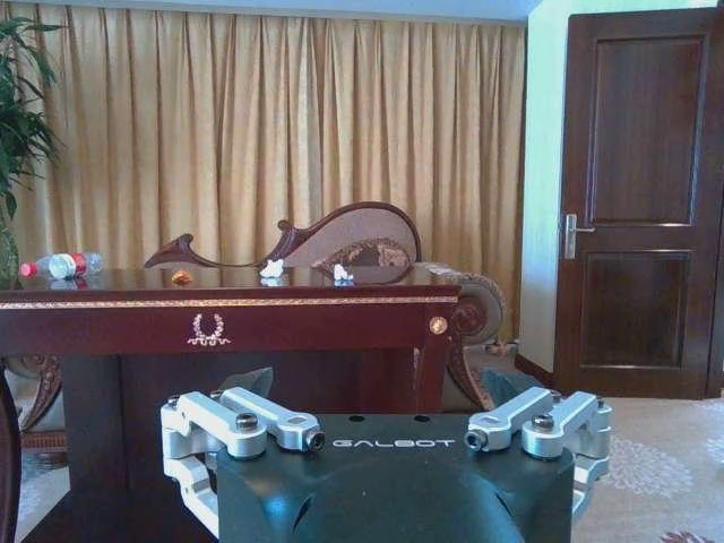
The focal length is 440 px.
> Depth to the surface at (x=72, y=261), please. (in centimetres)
Maybe 113.0 cm.
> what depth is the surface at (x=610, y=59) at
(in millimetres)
The surface at (x=610, y=59) sits about 2251 mm away.
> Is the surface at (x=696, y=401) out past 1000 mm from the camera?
Yes.
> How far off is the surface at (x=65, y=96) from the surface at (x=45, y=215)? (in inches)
Best guess: 31.0 in.
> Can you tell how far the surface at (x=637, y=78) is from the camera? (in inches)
I'd estimate 88.5 in.
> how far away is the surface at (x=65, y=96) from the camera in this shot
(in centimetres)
About 286.7 cm.
